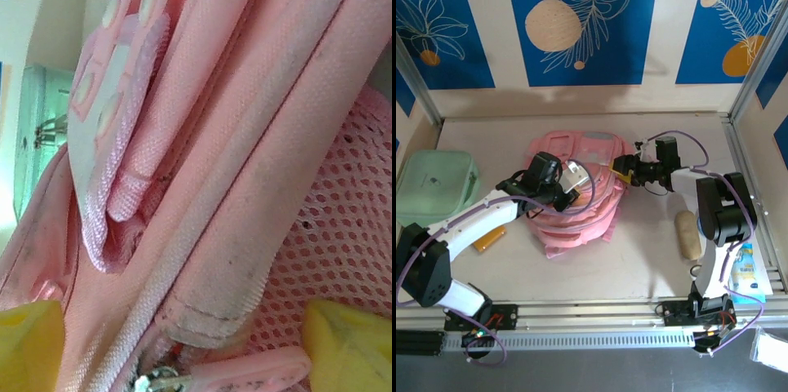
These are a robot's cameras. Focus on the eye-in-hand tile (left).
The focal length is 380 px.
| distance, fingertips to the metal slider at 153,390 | 0.020 metres |
